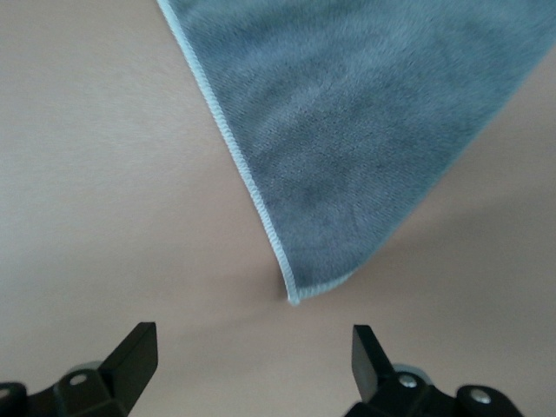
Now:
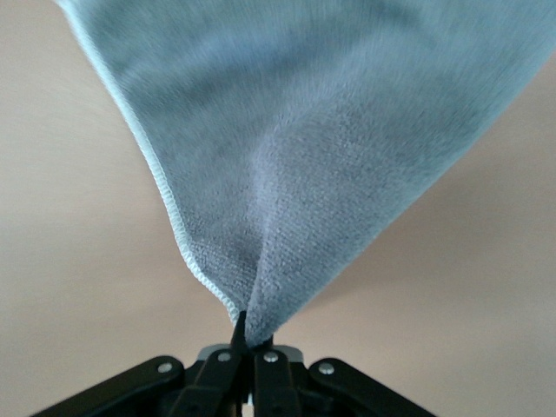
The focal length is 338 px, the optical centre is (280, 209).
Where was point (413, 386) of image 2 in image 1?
[467, 358]
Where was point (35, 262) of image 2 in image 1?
[96, 218]
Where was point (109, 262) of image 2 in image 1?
[164, 218]
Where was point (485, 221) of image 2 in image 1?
[541, 176]
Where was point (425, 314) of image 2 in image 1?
[479, 277]
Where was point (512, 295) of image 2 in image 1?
out of view
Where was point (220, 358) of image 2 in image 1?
on the gripper
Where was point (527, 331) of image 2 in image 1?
out of view
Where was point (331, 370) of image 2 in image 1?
on the gripper
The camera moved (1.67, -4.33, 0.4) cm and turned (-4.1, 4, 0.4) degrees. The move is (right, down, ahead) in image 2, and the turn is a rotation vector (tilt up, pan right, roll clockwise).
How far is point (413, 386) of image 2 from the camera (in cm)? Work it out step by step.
Same point in image 1: (467, 358)
Lens distortion: small
With the camera's turn undone = (467, 358) rotated by (4.1, -4, -0.4) degrees = (434, 324)
Shift in y = 324 − 386 = -62 px
Pixels from centre = 324 − 209 = 115 px
Depth = (focal length × move down − pixels from centre × move ahead) ÷ shift = (338 × (-4.33) − 115 × 0.4) ÷ (-62) = (-1463.54 − 46) ÷ (-62) = -1509.54 ÷ (-62) = 24.3 cm
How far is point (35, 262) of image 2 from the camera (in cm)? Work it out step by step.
Same point in image 1: (96, 218)
Lens distortion: small
With the camera's turn undone = (96, 218) rotated by (4.1, -4, -0.4) degrees = (64, 195)
Shift in y = 195 − 262 = -67 px
Pixels from centre = 195 − 209 = -14 px
Depth = (focal length × move down − pixels from centre × move ahead) ÷ shift = (338 × (-4.33) − (-14) × 0.4) ÷ (-67) = (-1463.54 − (-5.6)) ÷ (-67) = -1457.94 ÷ (-67) = 21.8 cm
